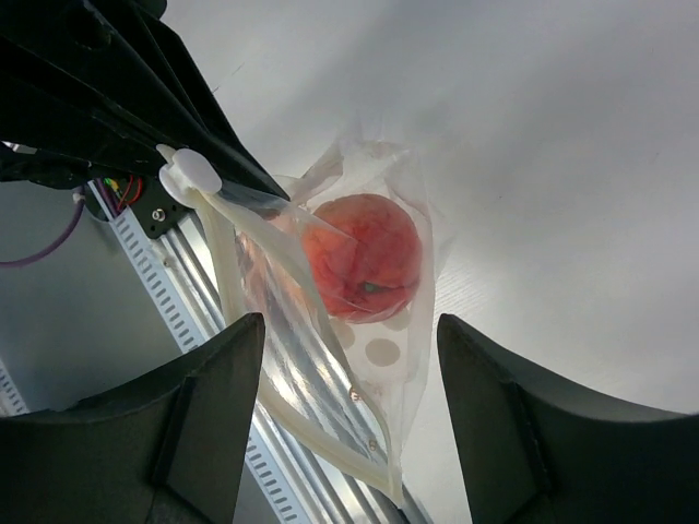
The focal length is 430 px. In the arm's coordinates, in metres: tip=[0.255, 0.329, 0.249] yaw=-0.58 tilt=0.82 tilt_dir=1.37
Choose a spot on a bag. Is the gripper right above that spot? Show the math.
Bag: at (345, 251)
Going straight down, the gripper lands at: (453, 257)
Error right in the picture: about -0.020 m
Error up in the picture: about 0.020 m
Picture right, in the arm's axes = (cos(yaw), sin(yaw)) = (cos(-0.58), sin(-0.58)) = (0.836, -0.548)
Picture up, in the arm's axes = (-sin(yaw), cos(yaw)) = (0.548, 0.836)
Move = error right * picture right + error up * picture up = -0.020 * (0.836, -0.548) + 0.020 * (0.548, 0.836) = (-0.006, 0.028) m
Goal = tip + move = (0.255, 0.329) + (-0.006, 0.028) = (0.249, 0.357) m
Distance to move = sqrt((-0.006)^2 + 0.028^2) = 0.029 m
Lined up (within 0.02 m)? 0.029 >= 0.02, so no
